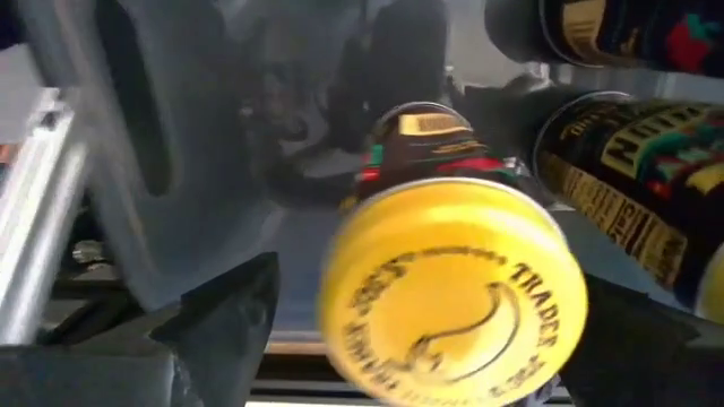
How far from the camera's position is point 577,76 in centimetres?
14.8

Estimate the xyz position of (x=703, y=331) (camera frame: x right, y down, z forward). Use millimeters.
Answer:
(55, 21, 60)

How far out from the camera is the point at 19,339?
0.143 meters

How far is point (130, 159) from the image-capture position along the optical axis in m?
0.180

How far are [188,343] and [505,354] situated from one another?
0.055m

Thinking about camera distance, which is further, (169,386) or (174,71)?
(174,71)

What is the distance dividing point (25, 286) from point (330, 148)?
13.8 cm

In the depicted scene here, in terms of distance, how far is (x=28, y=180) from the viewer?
0.515 feet

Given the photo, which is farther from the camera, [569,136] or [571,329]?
[569,136]

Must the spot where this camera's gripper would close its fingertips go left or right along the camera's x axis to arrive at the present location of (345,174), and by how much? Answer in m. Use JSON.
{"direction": "left", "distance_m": 0.022}

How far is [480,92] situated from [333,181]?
7.7 centimetres

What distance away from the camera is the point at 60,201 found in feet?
0.530

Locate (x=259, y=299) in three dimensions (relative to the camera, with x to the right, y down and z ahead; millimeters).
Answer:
(-28, 24, 92)

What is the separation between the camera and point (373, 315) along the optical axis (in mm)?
62

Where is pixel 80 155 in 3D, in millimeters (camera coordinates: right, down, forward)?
(-137, -23, 171)

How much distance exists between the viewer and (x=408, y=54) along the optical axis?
0.495 feet

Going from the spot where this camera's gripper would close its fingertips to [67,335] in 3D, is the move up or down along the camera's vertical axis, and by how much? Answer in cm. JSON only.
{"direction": "down", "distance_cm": 4.1}

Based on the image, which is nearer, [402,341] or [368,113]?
[402,341]

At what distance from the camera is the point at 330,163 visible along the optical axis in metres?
0.171

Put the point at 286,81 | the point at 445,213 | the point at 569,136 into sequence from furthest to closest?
the point at 286,81 → the point at 569,136 → the point at 445,213

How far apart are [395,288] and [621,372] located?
4.8 cm

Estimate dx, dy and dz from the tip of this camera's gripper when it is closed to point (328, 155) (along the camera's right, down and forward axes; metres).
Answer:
(-0.030, -0.041, 0.061)

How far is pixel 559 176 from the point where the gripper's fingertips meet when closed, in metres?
0.076

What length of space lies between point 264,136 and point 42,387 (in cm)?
14.1

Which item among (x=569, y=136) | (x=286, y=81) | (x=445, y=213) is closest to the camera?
(x=445, y=213)

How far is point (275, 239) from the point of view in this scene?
0.187m

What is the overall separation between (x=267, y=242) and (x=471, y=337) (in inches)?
5.66
